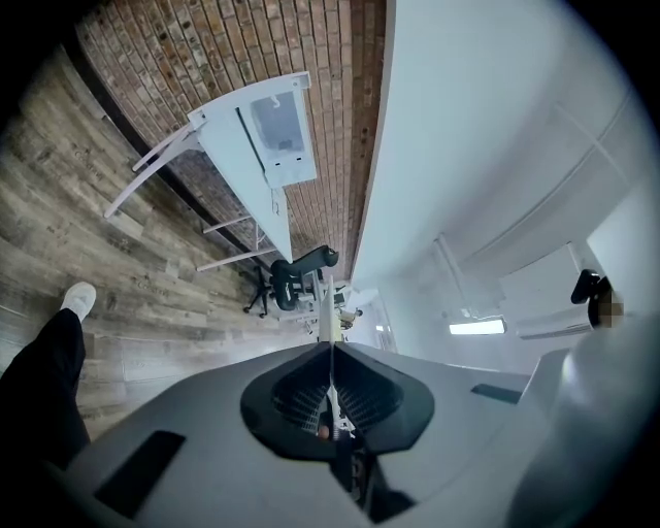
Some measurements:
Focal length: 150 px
Please compute the straight-line distance between the spot at [440, 319] and the spot at [413, 154]. [mm] Just the number. 2964
Distance between the spot at [306, 271] and the spot at [242, 134] please
[mm] Just the number. 1590
nearer the camera? the spot at [264, 274] or the spot at [440, 319] spot at [264, 274]
Which is the far one, the spot at [306, 271] or the spot at [288, 158]? spot at [306, 271]
What distance is the spot at [413, 154] from the camera at in mm? Just the number. 850
